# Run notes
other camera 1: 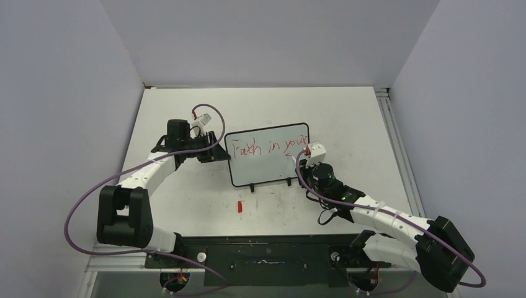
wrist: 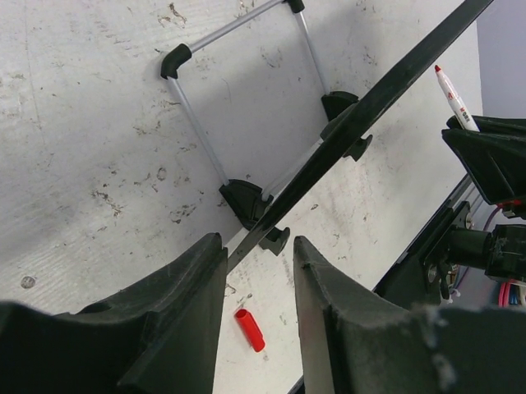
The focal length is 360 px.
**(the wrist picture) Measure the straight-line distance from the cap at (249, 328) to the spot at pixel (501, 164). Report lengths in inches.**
10.1 inches

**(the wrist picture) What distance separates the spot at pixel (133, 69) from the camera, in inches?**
8.8 inches

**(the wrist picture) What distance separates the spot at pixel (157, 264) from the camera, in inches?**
9.7 inches

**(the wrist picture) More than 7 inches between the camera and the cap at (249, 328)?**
yes

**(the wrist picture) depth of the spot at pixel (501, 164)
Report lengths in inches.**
11.7 inches

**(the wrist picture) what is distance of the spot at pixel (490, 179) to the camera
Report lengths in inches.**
12.2 inches

